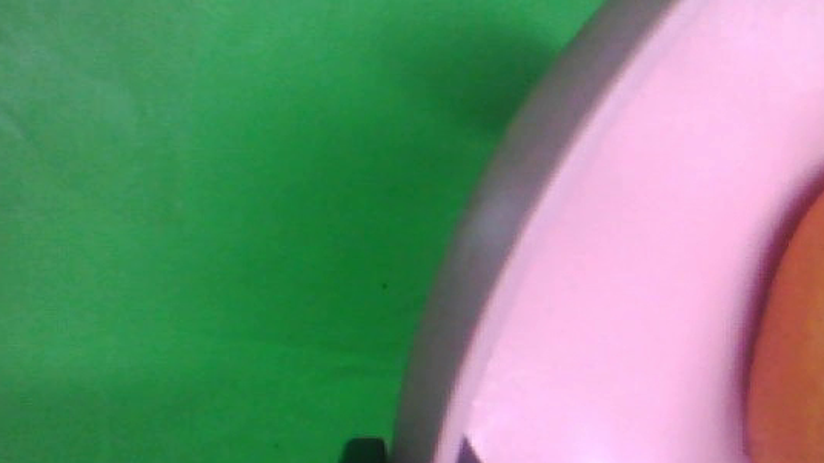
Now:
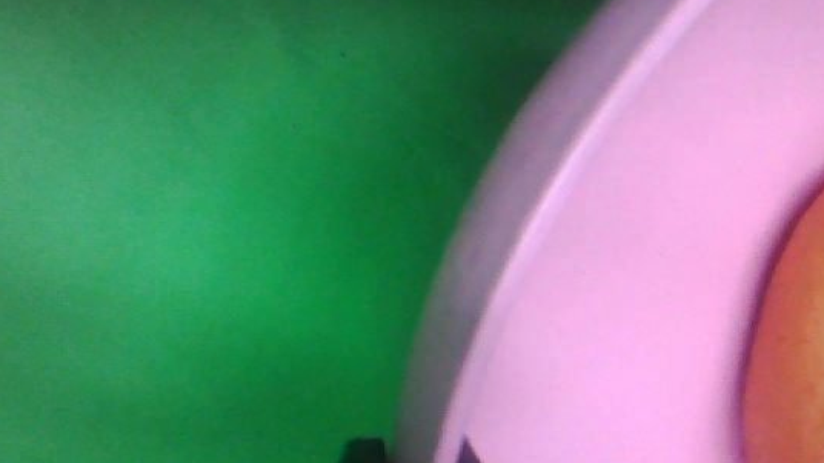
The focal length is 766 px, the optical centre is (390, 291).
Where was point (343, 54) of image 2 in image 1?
out of view
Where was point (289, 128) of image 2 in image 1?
out of view
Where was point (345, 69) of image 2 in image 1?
out of view
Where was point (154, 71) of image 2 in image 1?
out of view
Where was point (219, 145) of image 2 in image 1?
out of view
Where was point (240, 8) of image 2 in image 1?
out of view
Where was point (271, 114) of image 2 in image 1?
out of view
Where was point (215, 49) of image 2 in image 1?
out of view
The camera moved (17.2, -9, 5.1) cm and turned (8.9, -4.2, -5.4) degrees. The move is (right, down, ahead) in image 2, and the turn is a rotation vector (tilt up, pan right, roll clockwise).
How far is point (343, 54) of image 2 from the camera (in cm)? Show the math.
In image 1: out of view, so can't triangulate
Estimated depth ≈ 21.9 cm
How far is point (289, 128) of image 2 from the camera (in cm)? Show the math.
In image 1: out of view, so can't triangulate
Estimated depth ≈ 21.6 cm
